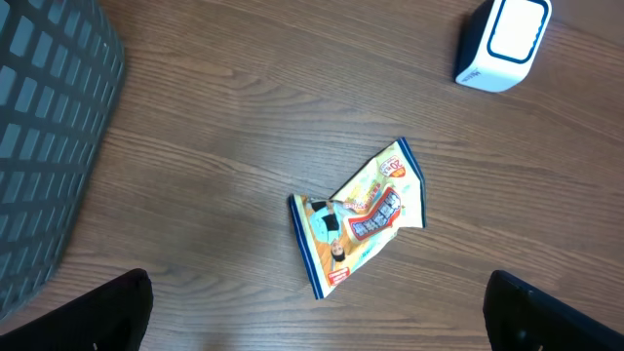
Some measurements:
The packet near 347,224 lies roughly 33.1 cm from the fingertips.
